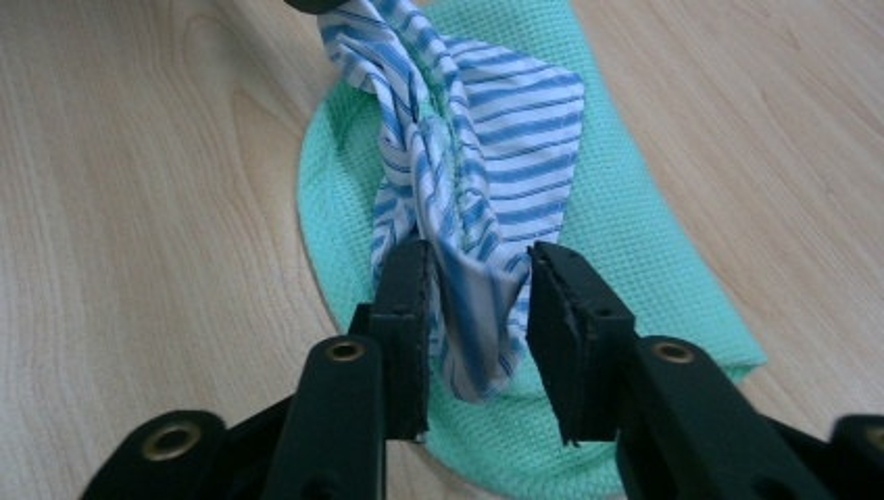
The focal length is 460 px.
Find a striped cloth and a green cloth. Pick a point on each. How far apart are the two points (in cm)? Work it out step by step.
Striped cloth: pixel (447, 123), depth ≈ 12.7 cm
Green cloth: pixel (495, 440), depth ≈ 12.8 cm
Difference across the image ≈ 9.0 cm
Depth difference = 12.8 − 12.7 = 0.1 cm
Total distance = √(difference across the image² + depth difference²) = √(9.0² + 0.1²) = 9.0 cm
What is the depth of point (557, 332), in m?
0.082
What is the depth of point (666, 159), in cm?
19.5
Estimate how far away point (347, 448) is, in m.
0.051
